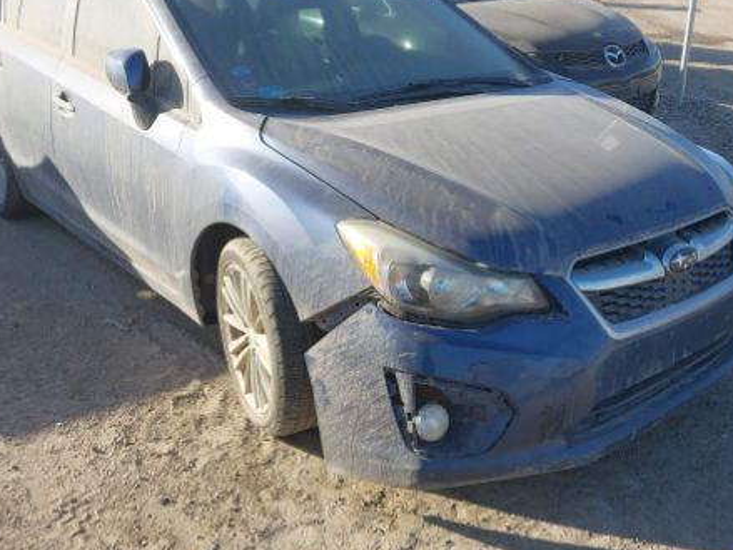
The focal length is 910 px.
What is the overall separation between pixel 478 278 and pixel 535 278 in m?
0.17

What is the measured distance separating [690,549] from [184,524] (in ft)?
5.09

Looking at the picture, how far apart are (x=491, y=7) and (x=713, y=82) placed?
4.35 metres

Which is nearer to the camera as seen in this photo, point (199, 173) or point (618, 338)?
point (618, 338)

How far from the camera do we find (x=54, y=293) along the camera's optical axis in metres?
4.52

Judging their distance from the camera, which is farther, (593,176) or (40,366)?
(40,366)

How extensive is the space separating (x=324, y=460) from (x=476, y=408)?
72 cm

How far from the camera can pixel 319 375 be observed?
9.19ft

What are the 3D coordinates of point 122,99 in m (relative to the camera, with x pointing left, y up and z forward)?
(1.01, 0.73, 3.78)

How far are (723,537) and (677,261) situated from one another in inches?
33.4

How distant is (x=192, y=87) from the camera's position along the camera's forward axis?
3.41m

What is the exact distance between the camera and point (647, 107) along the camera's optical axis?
255 inches

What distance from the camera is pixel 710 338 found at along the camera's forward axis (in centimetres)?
298

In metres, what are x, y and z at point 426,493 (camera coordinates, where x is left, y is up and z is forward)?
(-0.20, -0.72, 3.05)

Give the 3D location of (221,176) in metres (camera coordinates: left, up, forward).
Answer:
(0.50, 0.34, 3.16)

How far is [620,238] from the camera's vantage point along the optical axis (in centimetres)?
272

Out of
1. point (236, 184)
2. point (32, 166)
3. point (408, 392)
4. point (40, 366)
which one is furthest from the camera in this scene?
point (32, 166)

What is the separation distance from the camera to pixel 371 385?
2652 millimetres

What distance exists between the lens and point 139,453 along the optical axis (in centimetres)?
326

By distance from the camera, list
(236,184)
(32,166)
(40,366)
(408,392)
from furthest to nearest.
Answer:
(32,166)
(40,366)
(236,184)
(408,392)

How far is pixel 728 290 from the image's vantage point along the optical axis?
9.88 feet

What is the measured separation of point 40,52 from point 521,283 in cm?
307

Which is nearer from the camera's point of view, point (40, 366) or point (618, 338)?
point (618, 338)
